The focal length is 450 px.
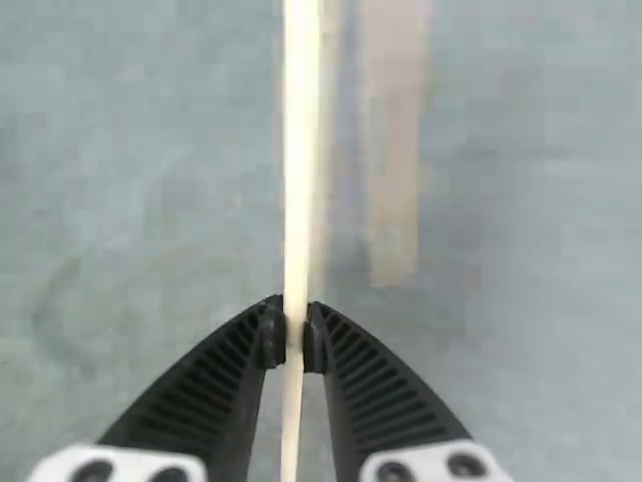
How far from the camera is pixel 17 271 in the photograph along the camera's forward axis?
0.16 m

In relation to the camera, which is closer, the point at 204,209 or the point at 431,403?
the point at 431,403

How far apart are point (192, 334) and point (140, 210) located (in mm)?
56

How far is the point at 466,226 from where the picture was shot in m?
0.21

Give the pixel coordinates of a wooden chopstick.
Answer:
(299, 151)

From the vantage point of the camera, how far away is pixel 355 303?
20.8cm

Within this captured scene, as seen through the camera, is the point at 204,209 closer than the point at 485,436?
Yes

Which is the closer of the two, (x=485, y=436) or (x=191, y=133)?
(x=191, y=133)

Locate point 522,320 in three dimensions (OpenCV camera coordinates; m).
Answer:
(0.103, 0.042, 0.244)

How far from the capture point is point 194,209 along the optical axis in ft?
0.57

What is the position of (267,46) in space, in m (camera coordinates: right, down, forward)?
(-0.022, -0.069, 0.162)

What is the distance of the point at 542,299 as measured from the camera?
0.24 metres

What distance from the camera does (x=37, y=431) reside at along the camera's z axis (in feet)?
0.59

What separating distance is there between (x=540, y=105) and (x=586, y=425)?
0.677 feet

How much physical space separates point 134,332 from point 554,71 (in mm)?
209

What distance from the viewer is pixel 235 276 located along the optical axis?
0.611 feet

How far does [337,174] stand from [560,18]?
0.12m

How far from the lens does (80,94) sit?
15.0 centimetres
